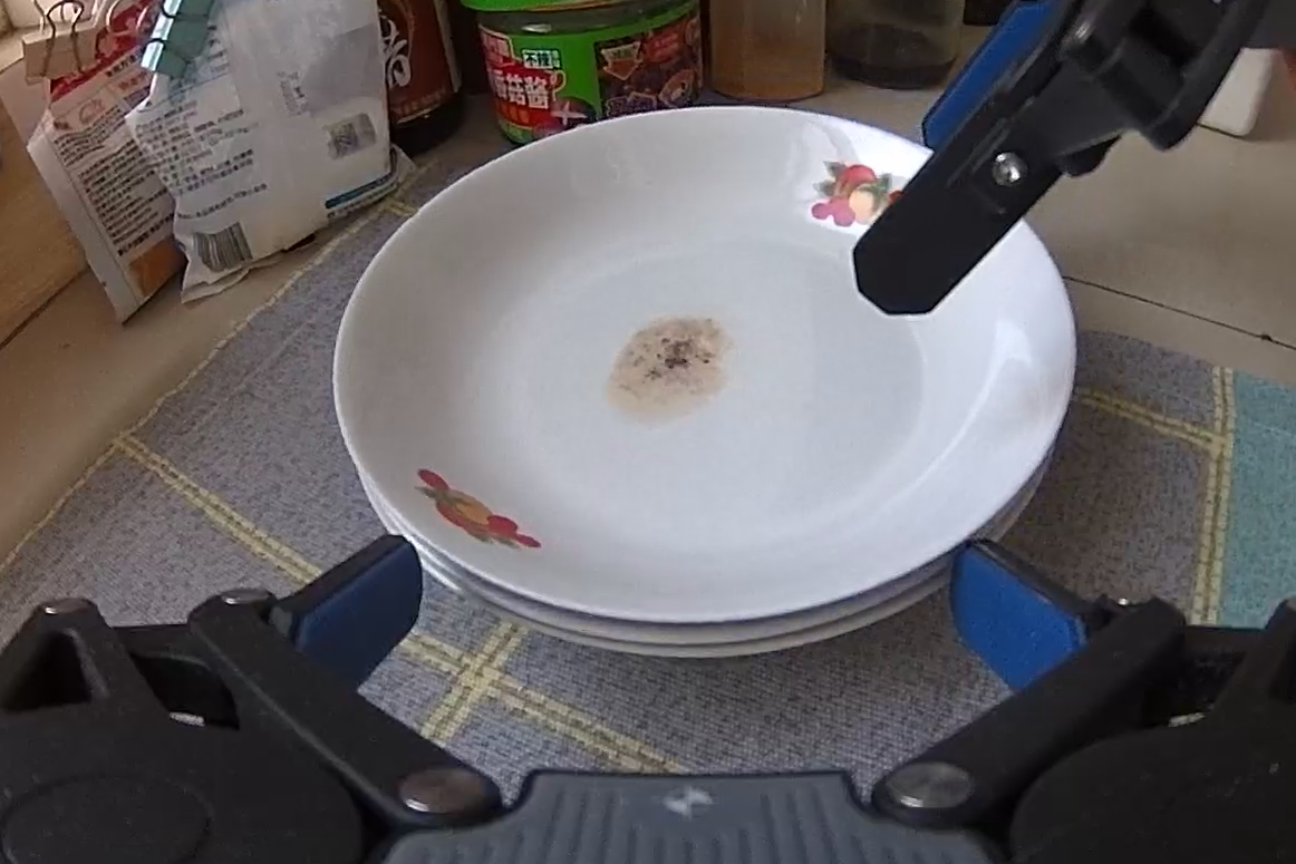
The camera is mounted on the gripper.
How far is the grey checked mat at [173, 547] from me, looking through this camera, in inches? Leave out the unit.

8.0

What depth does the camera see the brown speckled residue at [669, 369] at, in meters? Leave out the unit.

0.223

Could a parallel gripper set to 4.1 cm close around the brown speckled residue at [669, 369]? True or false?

true

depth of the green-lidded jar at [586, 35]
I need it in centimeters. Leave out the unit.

30.1

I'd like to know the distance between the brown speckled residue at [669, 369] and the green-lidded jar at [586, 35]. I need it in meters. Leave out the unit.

0.151

